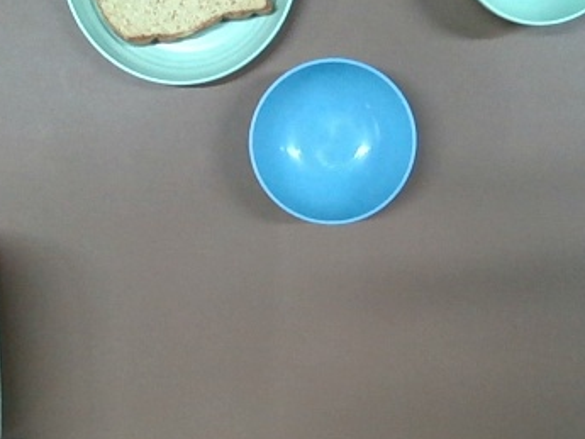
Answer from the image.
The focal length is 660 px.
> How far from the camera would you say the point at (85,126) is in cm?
Roughly 59.1 centimeters.
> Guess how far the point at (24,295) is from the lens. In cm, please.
Roughly 61.7 centimeters.
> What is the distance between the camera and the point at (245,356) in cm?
Roughly 62.5 centimeters.
